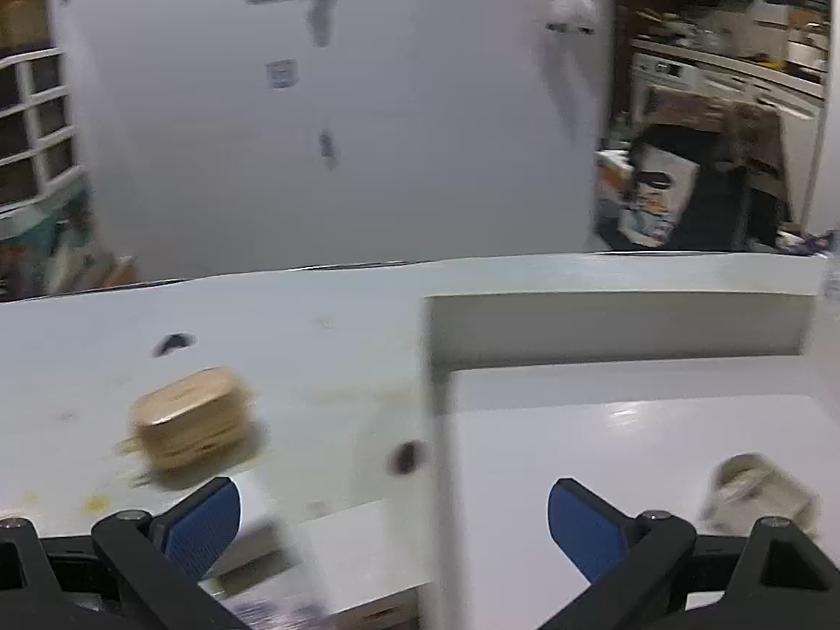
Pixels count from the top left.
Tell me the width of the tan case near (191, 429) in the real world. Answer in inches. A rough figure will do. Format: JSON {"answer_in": 2}
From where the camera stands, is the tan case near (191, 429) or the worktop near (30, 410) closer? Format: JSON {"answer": "tan case"}
